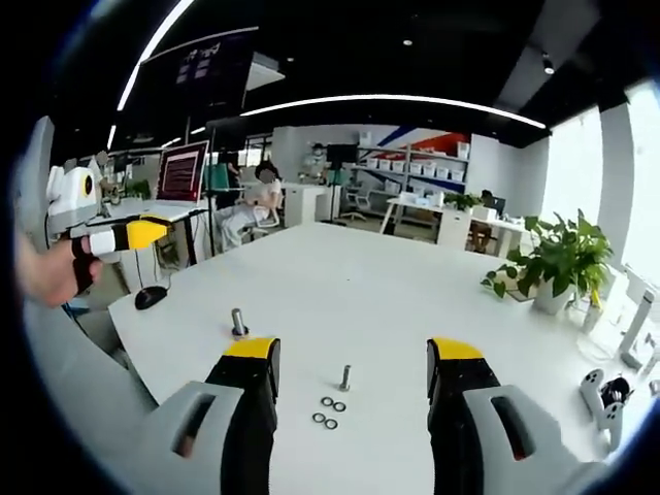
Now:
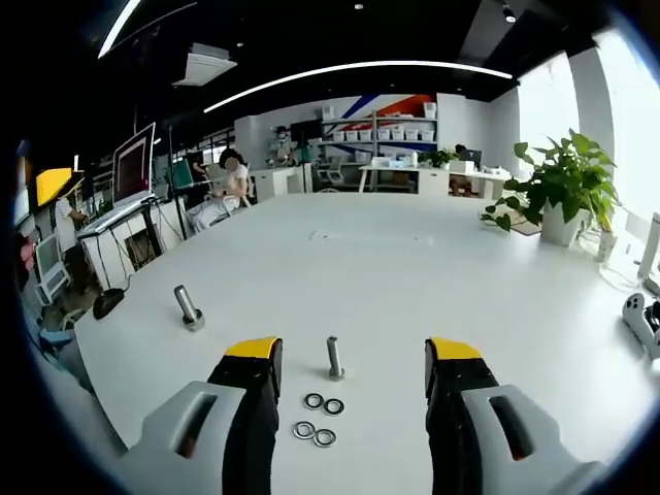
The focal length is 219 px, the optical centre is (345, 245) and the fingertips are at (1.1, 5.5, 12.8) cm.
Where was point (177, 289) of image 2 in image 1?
[234, 311]
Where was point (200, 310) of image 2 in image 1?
[247, 328]
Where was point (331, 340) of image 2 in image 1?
[347, 367]
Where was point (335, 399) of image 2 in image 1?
[341, 402]
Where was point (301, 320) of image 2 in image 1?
[322, 342]
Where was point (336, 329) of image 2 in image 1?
[348, 357]
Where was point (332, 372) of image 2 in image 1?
[342, 386]
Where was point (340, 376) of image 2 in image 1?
[347, 389]
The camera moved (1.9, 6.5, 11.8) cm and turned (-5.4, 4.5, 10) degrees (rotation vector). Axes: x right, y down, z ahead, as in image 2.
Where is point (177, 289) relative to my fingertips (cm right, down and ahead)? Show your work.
In image 1: (234, 311)
Lens distortion: too large to triangulate
Depth ≈ 22.3 cm
Right of the camera ≈ -22.4 cm
Down from the camera ≈ 5.8 cm
From the fingertips = (right, down, depth) - fingertips = (-22.4, 5.8, 22.3) - (1.1, 5.5, 12.8) = (-23.5, 0.3, 9.5) cm
Between the fingers? no
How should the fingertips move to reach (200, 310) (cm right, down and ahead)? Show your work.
In image 1: (247, 328)
Lens distortion: too large to triangulate
Depth ≈ 26.0 cm
Right of the camera ≈ -21.5 cm
Down from the camera ≈ 9.7 cm
From the fingertips = (right, down, depth) - fingertips = (-21.5, 9.7, 26.0) - (1.1, 5.5, 12.8) = (-22.6, 4.2, 13.2) cm
Between the fingers? no
